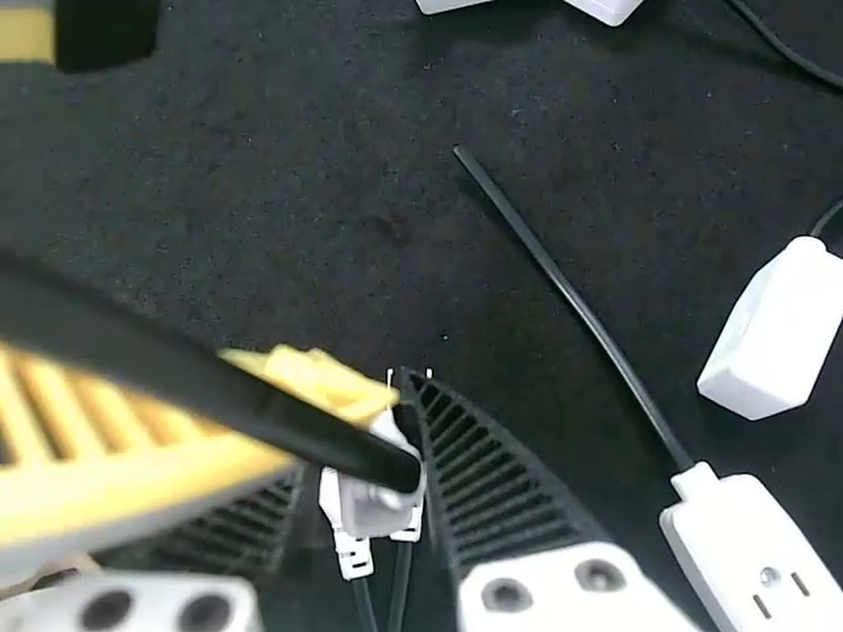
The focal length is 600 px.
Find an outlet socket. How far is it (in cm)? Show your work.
Position in the image: (751, 560)
Edges: (698, 595), (797, 526)
Size in the image = √((797 − 698)² + (595 − 526)²) = 121 px
True size ≈ 3.2 cm
Distance from the camera = focal length × true size / size in the image = 600 × 3.2 / 121 = 15.9 cm
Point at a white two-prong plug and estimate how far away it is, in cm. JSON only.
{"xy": [354, 553], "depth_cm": 18.4}
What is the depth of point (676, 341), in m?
0.194
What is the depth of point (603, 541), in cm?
8.4
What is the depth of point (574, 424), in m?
0.189
